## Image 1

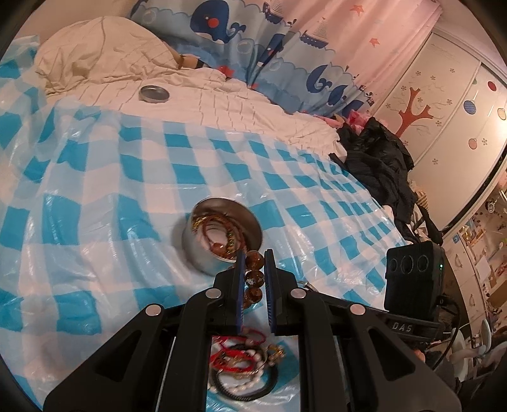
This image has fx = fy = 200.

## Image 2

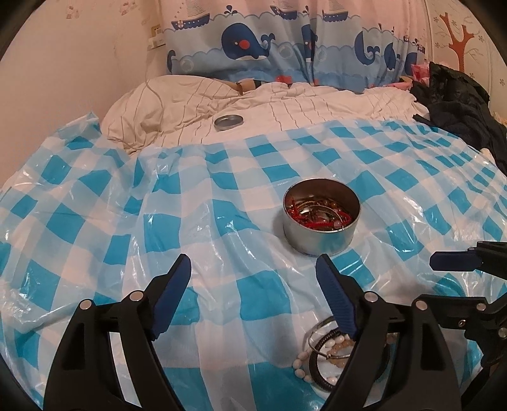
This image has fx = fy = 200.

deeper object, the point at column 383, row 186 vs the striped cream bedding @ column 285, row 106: the striped cream bedding @ column 285, row 106
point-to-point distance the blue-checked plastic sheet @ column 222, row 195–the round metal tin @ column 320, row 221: 14 cm
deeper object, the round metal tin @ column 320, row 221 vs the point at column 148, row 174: the point at column 148, row 174
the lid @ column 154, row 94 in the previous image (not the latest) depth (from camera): 46 cm
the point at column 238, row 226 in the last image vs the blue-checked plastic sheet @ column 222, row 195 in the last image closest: the point at column 238, row 226 in the last image
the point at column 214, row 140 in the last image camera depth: 50 cm
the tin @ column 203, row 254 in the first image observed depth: 20 cm
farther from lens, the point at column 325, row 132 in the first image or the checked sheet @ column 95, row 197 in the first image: the point at column 325, row 132 in the first image
